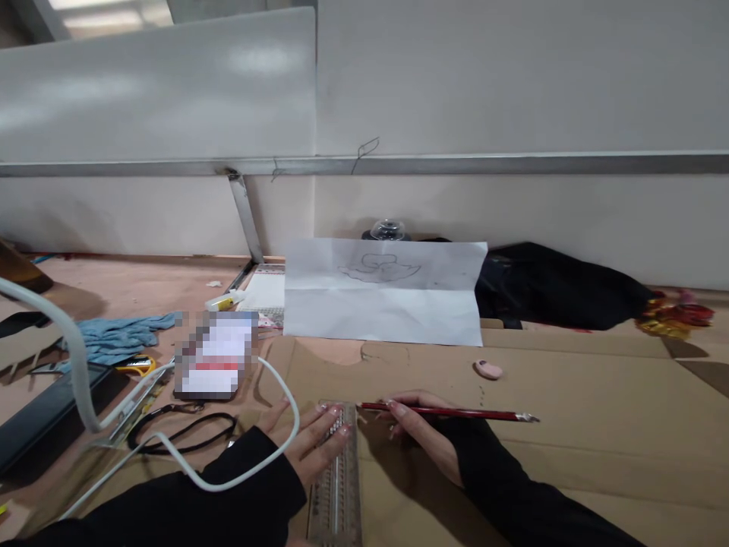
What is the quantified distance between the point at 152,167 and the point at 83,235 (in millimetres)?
384

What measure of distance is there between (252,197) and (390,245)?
304 mm

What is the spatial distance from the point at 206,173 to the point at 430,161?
37.4 centimetres

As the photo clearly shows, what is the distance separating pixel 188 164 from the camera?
0.35 m

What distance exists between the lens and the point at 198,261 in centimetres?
52.5

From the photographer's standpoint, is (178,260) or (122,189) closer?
(122,189)

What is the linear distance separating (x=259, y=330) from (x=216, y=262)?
299 mm

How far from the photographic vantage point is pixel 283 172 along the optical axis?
1.263 feet

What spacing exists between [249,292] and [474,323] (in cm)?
39.4

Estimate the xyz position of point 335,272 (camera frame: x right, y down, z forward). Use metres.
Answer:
(-0.048, -0.001, 0.375)

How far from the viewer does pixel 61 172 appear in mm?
327

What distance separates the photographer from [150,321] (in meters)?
0.34

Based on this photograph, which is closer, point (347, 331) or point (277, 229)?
point (347, 331)

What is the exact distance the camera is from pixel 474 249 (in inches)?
15.82

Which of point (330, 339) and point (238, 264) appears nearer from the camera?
point (330, 339)

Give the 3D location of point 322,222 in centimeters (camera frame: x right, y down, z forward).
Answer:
(-8.6, -13.5, 47.5)

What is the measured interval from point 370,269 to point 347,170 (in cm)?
21.2

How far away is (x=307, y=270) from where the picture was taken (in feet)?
1.19

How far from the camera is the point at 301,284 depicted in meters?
0.36

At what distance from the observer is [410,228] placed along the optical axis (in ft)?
1.66

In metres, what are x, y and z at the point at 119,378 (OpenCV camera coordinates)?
(-0.340, 0.197, 0.261)
